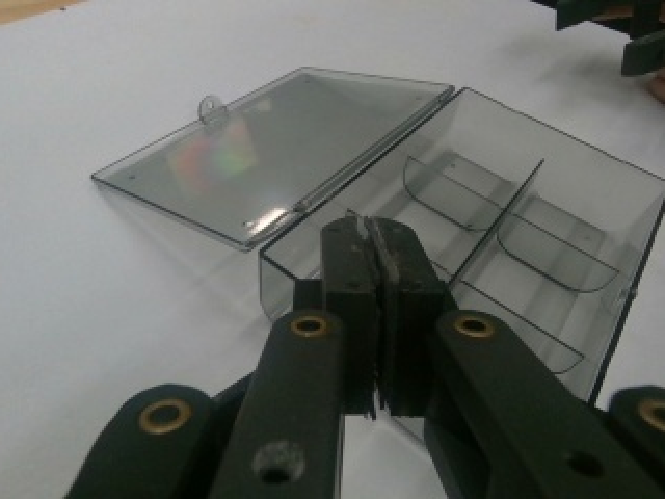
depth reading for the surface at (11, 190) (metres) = 0.232
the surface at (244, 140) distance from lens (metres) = 0.285
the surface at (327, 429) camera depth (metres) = 0.054
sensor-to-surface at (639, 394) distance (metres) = 0.062
